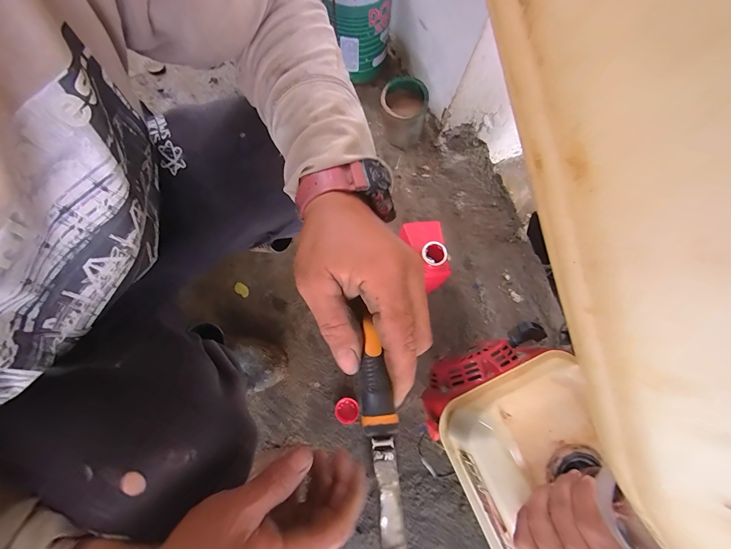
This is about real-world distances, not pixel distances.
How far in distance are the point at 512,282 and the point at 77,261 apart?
70.5 cm

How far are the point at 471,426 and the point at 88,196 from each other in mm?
413

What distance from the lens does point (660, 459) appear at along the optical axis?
124 mm

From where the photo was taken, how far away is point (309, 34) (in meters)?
0.271

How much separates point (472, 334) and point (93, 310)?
2.020ft

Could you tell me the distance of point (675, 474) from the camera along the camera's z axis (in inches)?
4.81

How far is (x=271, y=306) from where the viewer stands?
0.686m

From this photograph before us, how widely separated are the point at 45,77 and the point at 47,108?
17 mm

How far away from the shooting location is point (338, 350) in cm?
20.5

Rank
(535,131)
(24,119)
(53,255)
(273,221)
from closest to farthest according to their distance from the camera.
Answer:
1. (535,131)
2. (24,119)
3. (53,255)
4. (273,221)

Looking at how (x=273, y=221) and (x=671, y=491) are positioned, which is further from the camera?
(x=273, y=221)

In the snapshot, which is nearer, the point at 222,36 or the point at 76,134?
the point at 76,134

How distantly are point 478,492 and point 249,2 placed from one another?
0.530 m

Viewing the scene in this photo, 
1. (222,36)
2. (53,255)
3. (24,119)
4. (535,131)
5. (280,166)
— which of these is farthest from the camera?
(280,166)

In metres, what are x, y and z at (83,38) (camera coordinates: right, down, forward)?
(-0.164, -0.137, 0.191)

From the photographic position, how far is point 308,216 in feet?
0.750

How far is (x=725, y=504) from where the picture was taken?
11.4cm

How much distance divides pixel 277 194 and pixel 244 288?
37.8cm

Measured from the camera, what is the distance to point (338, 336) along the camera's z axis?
0.204m

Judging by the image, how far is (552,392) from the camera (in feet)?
1.234

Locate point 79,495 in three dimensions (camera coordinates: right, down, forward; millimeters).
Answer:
(-192, 148, 220)

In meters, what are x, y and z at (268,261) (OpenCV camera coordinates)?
(-0.210, -0.028, 0.708)

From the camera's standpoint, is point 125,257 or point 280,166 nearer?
point 125,257
